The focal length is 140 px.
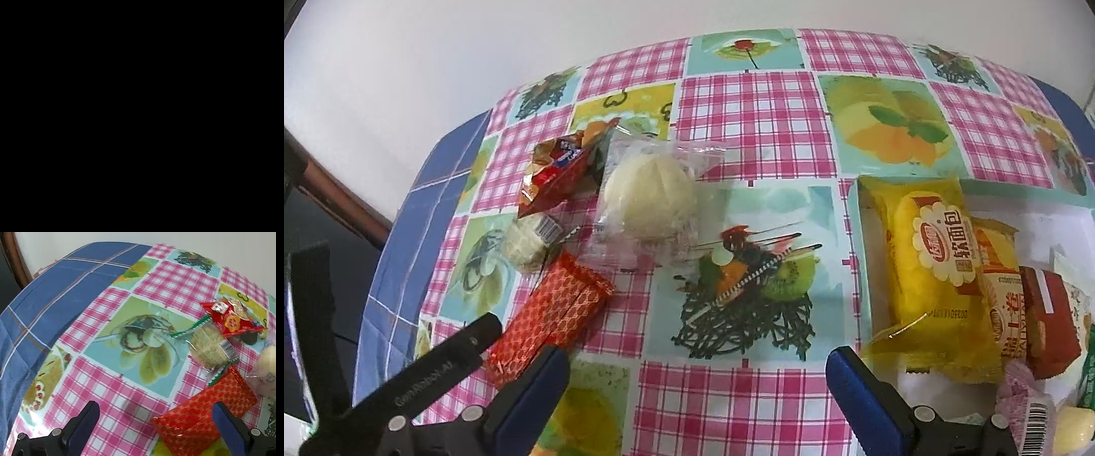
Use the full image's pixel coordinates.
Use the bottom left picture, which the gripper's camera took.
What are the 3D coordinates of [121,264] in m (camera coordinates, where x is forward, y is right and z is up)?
(0.283, -0.043, 0.180)

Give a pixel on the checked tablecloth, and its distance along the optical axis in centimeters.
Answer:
(109, 389), 14.5 centimeters

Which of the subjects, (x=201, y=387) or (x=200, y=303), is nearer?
(x=201, y=387)

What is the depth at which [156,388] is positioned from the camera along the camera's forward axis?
143 millimetres

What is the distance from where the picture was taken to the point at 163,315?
195mm

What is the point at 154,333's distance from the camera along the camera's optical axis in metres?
0.18

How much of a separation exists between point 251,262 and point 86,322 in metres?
0.37

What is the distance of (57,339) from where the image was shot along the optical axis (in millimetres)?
182

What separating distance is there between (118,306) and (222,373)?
168mm

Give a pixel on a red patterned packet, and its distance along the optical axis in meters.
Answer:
(201, 421), 0.112 meters

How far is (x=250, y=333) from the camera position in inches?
6.90

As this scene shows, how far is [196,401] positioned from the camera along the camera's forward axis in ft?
0.41

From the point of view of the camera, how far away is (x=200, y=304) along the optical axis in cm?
18.5

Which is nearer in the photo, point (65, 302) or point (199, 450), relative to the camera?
point (199, 450)

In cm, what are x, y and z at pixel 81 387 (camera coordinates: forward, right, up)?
(14.7, -6.6, -4.7)

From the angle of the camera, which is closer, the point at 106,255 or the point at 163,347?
the point at 163,347

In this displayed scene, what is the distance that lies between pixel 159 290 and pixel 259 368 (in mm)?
189

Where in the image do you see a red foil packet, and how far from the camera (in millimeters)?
(234,319), 133 millimeters

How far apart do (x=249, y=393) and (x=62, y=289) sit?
0.36m

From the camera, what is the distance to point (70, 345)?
0.577ft

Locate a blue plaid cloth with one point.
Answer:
[29, 315]
